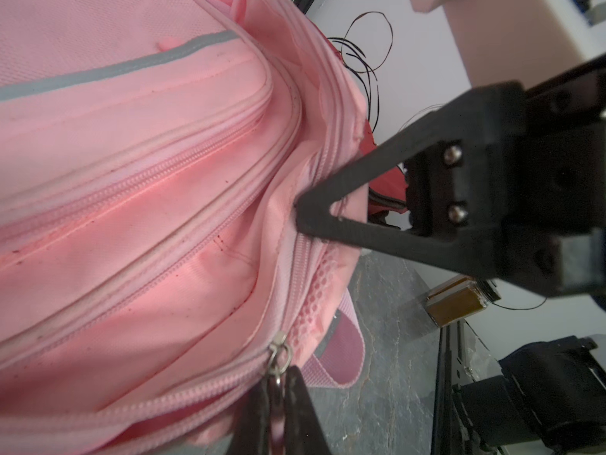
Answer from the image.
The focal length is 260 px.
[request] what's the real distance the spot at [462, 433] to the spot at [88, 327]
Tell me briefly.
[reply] The distance is about 39.7 cm.
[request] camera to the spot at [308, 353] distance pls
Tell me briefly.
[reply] I'd estimate 10.2 cm.
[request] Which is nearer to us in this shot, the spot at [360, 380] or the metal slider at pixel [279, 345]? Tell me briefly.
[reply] The closer one is the metal slider at pixel [279, 345].
